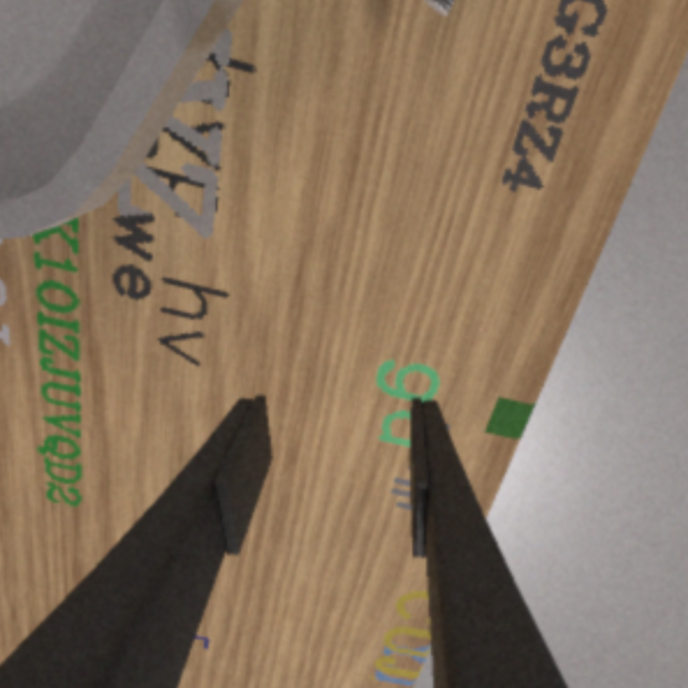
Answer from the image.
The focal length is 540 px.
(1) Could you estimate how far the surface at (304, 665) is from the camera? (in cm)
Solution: The camera is 19.4 centimeters from the surface at (304, 665).
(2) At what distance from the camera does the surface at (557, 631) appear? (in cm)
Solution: Roughly 115.3 centimeters.
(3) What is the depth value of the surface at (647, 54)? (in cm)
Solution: The depth is 11.0 centimeters.
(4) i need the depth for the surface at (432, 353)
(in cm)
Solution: The surface at (432, 353) sits about 14.1 centimeters away.
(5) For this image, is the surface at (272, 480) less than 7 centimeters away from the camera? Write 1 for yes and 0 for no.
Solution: 0
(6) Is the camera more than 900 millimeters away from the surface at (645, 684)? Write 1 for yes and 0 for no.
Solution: 1
